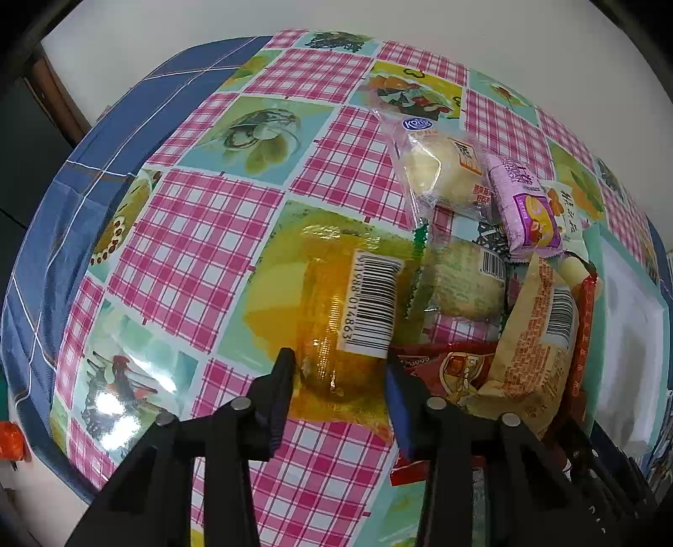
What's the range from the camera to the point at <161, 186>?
0.18 metres

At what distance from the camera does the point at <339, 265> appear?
0.12 metres

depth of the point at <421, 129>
0.13 metres

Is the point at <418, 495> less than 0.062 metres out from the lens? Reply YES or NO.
NO

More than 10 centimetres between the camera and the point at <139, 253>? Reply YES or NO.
YES

